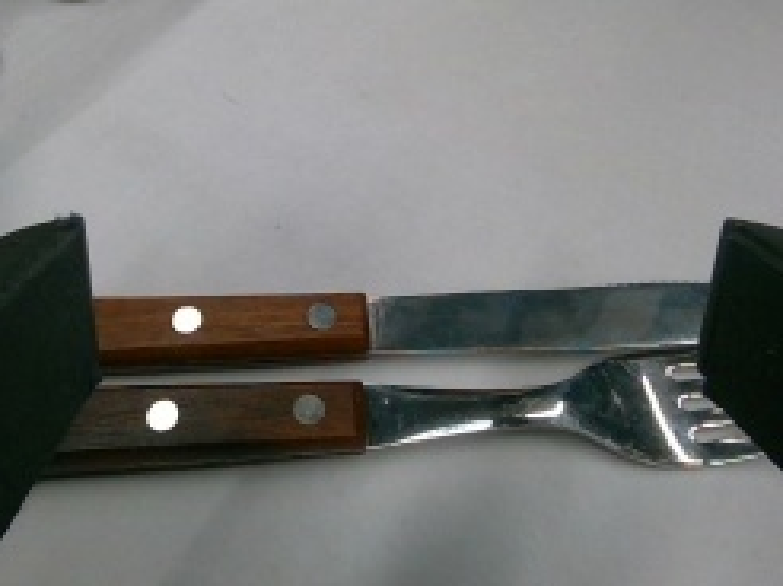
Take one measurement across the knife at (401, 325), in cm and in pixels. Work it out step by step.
Physical size ~ 1.2 cm
Endpoints: (400, 297), (402, 351)
Size in pixels = sqrt((402 - 400)**2 + (351 - 297)**2) = 54 px
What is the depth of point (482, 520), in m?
0.127
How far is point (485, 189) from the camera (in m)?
0.177
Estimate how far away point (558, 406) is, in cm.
13.7
